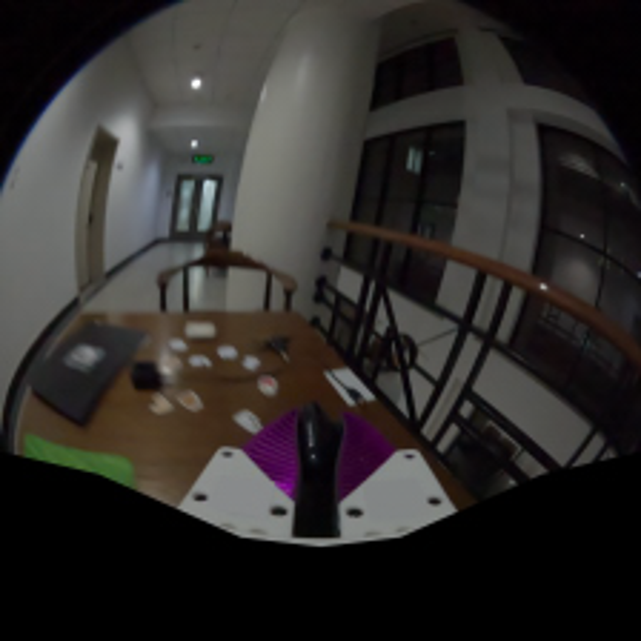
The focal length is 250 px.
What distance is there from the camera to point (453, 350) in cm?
73.2

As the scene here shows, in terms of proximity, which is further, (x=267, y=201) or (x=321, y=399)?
(x=267, y=201)

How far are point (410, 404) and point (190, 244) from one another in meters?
6.840

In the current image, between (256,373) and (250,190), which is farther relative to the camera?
(250,190)

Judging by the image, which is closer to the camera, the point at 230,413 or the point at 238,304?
the point at 230,413

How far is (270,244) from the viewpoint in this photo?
1473 millimetres

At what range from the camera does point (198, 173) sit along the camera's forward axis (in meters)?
5.275

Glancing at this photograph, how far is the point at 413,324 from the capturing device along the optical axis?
366.2cm

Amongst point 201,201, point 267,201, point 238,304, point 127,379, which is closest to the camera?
point 127,379

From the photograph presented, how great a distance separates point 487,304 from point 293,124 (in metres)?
3.074

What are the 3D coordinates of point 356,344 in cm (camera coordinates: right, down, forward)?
(18.4, 13.2, 129.8)

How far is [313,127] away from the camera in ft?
3.868

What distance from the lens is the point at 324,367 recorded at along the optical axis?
50.7cm

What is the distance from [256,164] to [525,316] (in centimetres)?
356.4

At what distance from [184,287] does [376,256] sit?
4686mm

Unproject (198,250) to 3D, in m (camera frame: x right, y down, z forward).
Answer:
(-2.884, -1.634, 5.269)

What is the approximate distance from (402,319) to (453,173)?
106.37 inches

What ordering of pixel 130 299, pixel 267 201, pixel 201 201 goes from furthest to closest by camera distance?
pixel 201 201 → pixel 130 299 → pixel 267 201

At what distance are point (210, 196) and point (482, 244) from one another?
20.964 feet

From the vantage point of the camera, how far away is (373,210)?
201.40 inches

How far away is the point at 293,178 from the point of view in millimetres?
1317

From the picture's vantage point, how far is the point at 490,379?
256.0 centimetres

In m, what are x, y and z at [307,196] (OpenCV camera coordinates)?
(-0.080, -0.736, 1.367)
